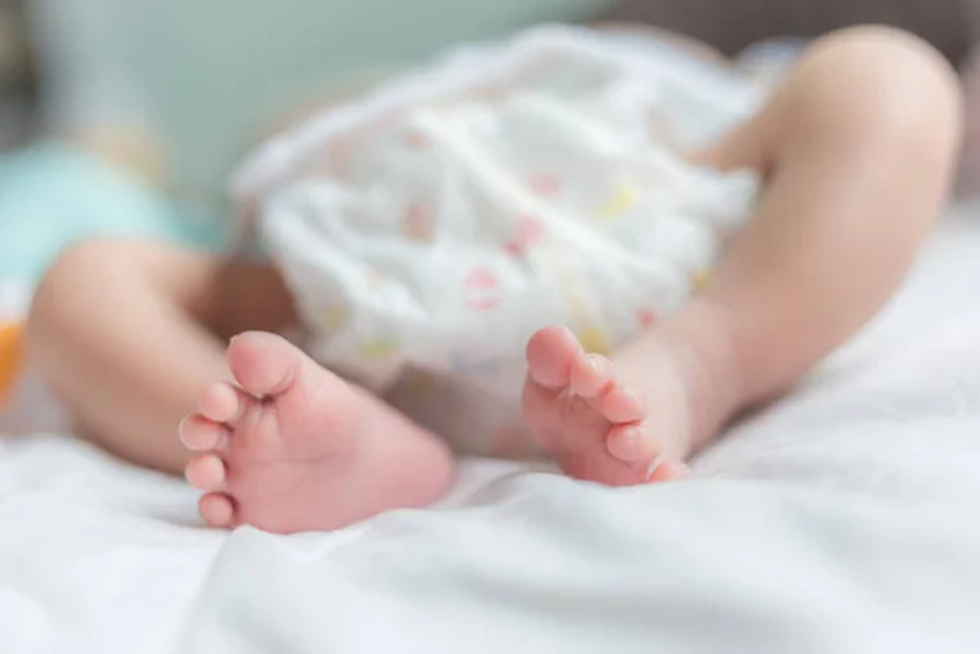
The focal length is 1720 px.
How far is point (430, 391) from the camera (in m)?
0.57
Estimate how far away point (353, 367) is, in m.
0.56
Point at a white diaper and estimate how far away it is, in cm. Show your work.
Position in the image: (500, 215)
Edges: (299, 298), (760, 97)
Size in the image = √((760 - 299)² + (298 - 97)²) = 503 px
True size ≈ 17.0 cm
Distance from the camera = focal length · true size / size in the image = 1720 · 17.0 / 503 = 58.1 cm
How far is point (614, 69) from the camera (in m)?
0.66
